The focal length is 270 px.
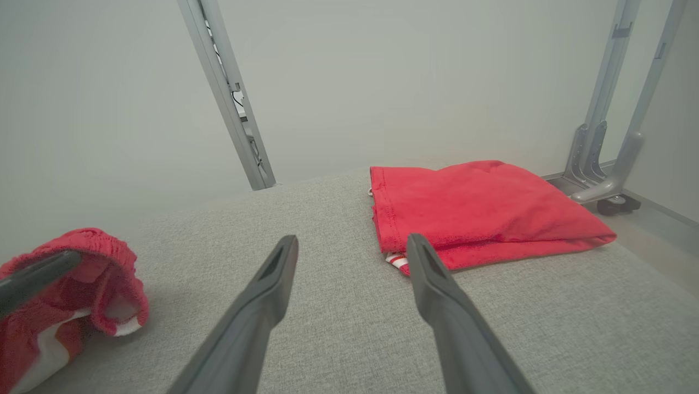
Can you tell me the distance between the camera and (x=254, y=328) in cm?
6.6

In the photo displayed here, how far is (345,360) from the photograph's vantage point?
0.580 ft

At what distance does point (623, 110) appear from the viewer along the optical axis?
745 mm

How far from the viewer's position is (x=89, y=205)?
679 millimetres

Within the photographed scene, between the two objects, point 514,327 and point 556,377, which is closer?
point 556,377

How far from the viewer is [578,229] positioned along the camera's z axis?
23.8 centimetres

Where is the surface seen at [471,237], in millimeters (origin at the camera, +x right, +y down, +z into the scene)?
(106, 36, 236)

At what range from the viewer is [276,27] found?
0.602 m

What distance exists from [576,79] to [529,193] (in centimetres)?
72.8

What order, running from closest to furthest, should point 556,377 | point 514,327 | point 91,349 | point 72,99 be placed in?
point 556,377 → point 514,327 → point 91,349 → point 72,99

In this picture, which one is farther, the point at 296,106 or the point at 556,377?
the point at 296,106

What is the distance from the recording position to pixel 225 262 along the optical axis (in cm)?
27.5

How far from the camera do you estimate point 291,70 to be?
2.112 feet

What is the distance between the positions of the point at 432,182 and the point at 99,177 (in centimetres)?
79.0

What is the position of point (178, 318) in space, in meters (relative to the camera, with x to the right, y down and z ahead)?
(-0.145, 0.102, 0.219)

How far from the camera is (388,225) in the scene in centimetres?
26.0

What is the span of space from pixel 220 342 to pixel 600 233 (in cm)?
30.8

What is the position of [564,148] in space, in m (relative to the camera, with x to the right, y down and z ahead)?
(0.680, -0.155, 0.863)

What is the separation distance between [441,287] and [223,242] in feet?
0.949

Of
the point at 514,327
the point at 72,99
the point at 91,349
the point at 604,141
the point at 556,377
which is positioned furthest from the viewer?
the point at 604,141

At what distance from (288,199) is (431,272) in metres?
0.328

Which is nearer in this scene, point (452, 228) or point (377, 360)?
point (377, 360)

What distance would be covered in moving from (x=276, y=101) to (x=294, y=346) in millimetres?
600
